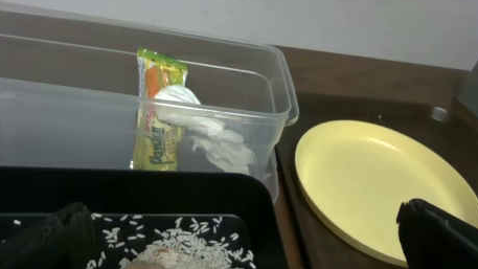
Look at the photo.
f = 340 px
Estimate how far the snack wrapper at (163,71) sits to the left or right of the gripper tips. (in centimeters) left 8.1 centimeters
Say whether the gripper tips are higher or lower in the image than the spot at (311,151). lower
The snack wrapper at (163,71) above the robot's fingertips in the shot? yes
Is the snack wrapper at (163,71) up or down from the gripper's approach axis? down
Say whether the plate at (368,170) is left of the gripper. no
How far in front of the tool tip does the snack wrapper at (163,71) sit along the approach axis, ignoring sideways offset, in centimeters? ~24.9 centimeters
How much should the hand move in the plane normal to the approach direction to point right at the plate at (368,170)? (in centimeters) right 13.6 centimeters, then down 15.9 centimeters
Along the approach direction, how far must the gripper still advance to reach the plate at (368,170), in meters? ~0.226 meters
